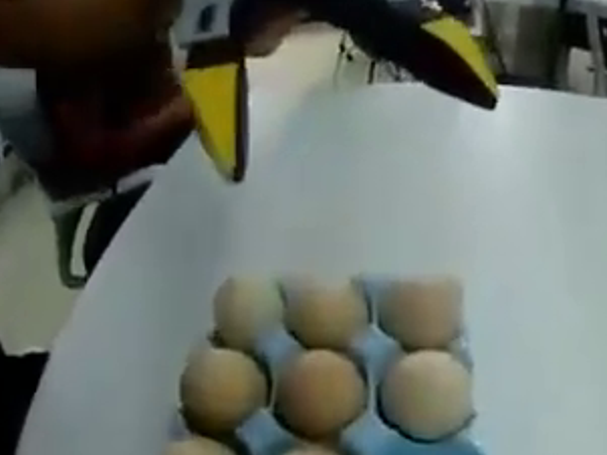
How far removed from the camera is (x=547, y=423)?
0.542 ft

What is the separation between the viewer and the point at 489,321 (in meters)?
0.222

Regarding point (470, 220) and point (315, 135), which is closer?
point (470, 220)

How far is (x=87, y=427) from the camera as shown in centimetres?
22.2

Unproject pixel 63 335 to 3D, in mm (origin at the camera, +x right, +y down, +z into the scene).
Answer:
(-196, 71, 292)

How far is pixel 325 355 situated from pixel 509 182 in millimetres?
244

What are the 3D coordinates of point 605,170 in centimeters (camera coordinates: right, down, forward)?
(27.9, -6.8, 32.8)

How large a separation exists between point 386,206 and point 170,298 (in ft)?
0.575

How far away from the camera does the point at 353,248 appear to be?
0.961 ft

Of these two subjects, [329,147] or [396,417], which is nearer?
[396,417]

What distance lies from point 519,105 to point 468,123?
9.7cm

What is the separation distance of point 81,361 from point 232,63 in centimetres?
23.1

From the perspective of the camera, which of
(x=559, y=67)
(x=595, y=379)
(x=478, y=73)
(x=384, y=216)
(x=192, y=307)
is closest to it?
(x=478, y=73)

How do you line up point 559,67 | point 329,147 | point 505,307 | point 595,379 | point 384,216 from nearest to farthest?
1. point 595,379
2. point 505,307
3. point 384,216
4. point 329,147
5. point 559,67

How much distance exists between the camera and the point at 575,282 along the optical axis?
23.1cm

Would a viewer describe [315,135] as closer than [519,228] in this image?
No

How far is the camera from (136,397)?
232mm

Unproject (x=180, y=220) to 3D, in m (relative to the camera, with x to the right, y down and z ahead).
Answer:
(-0.110, -0.009, 0.368)

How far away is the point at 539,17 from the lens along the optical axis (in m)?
1.713

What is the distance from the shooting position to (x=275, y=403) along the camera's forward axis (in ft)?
0.579

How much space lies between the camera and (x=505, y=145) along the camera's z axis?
1.240 feet

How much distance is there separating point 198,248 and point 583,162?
356 mm

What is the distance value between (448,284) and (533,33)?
2.175 metres
